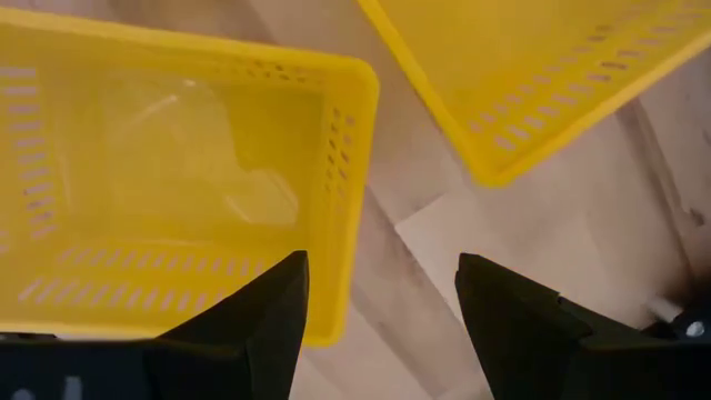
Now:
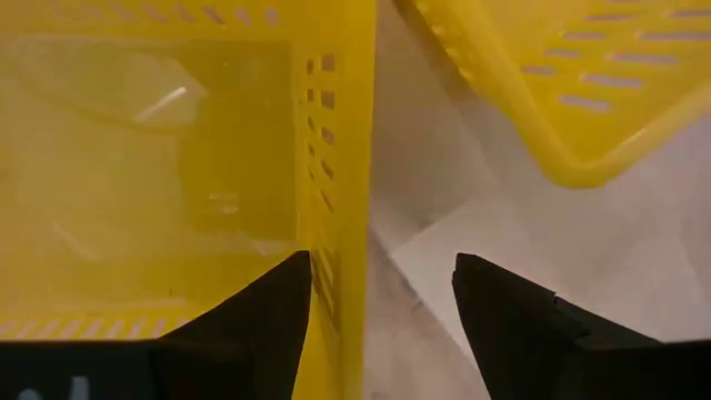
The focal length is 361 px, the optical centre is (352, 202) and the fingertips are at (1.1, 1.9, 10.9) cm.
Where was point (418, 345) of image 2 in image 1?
[413, 291]
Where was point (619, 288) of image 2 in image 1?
[546, 258]
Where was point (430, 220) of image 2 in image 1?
[421, 205]
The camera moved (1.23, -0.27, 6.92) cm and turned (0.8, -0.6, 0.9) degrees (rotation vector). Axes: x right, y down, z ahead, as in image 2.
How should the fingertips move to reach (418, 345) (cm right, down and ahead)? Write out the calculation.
Match in image 1: (413, 291)
Lens distortion: small
Without the rotation = (413, 291) rotated by (-0.8, 0.6, -0.9) degrees = (419, 296)
Disparity in y = 296 - 345 = -49 px
Pixels from centre = 296 - 202 = 94 px
Depth = (focal length · move down - pixels from centre · move ahead) / disparity = (361 · (-0.27) - 94 · 6.92) / (-49) = (-97.47 - 650.48) / (-49) = -747.95 / (-49) = 15.3 cm
Right of the camera = (x - centre x) · depth / focal length = (418 - 352) · 15.3 / 361 = 2.8 cm
Down from the camera = (y - centre y) · depth / focal length = (345 - 202) · 15.3 / 361 = 6.1 cm
Offset = (right, down, depth) - fingertips = (2.8, 6.1, 15.3) - (1.1, 1.9, 10.9) = (1.7, 4.2, 4.4) cm
Between the fingers? no
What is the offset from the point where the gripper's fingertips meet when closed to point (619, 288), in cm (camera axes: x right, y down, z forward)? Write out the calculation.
Match in image 1: (546, 258)
Lens distortion: small
Without the rotation = (546, 258) rotated by (-0.8, 0.6, -0.9) degrees = (552, 260)
Disparity in x = 552 - 619 = -67 px
Pixels from centre = 552 - 352 = 200 px
Depth = (focal length · move right - pixels from centre · move ahead) / disparity = (361 · 1.23 - 200 · 6.92) / (-67) = (444.03 - 1384) / (-67) = -939.97 / (-67) = 14.0 cm
Right of the camera ≈ 10.5 cm
Down from the camera ≈ 3.4 cm
Offset = (right, down, depth) - fingertips = (10.5, 3.4, 14.0) - (1.1, 1.9, 10.9) = (9.4, 1.5, 3.1) cm
Between the fingers? no
